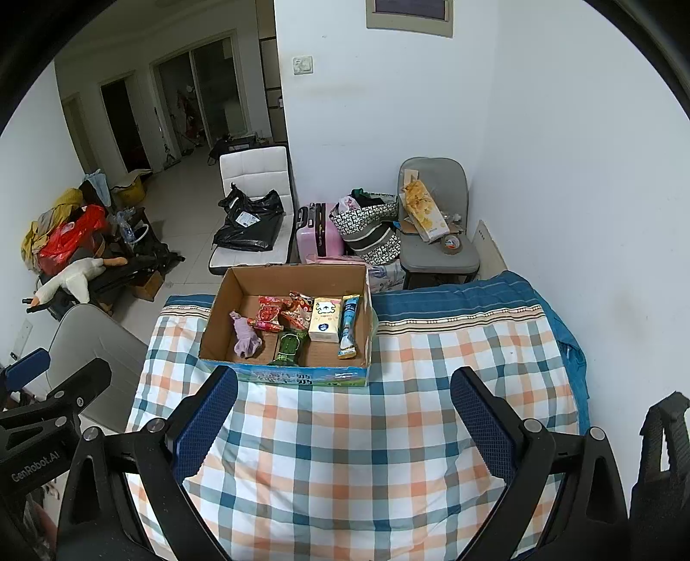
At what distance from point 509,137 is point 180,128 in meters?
5.036

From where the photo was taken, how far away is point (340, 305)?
0.606 meters

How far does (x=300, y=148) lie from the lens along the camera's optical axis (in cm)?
119.1

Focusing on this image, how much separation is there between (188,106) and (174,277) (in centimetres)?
387.6

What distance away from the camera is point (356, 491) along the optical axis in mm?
383

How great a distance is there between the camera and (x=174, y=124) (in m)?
3.305

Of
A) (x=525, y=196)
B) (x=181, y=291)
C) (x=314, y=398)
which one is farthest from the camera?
(x=181, y=291)

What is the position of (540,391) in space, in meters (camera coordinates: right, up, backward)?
(0.453, -0.228, -0.457)

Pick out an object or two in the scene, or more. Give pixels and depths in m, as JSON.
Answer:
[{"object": "checked cloth", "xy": [367, 453], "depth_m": 0.428}, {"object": "green pack", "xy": [290, 345], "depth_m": 0.535}, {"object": "open cardboard box", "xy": [216, 322], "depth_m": 0.535}, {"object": "purple soft cloth", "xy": [246, 337], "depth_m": 0.551}, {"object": "blue tube pack", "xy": [348, 326], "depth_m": 0.578}, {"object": "cream tissue pack", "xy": [326, 319], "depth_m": 0.568}]

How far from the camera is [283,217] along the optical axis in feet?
4.638

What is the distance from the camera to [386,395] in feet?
1.653

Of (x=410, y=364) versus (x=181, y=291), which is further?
(x=181, y=291)

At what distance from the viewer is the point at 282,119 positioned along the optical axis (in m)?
3.201

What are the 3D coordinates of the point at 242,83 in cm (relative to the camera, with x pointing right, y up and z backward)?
(-142.4, 295.2, -270.5)

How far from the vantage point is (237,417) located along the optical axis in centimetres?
47.4

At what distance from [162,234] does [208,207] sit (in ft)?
1.828

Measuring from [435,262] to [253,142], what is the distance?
3.299 m

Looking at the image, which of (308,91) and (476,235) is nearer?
(308,91)
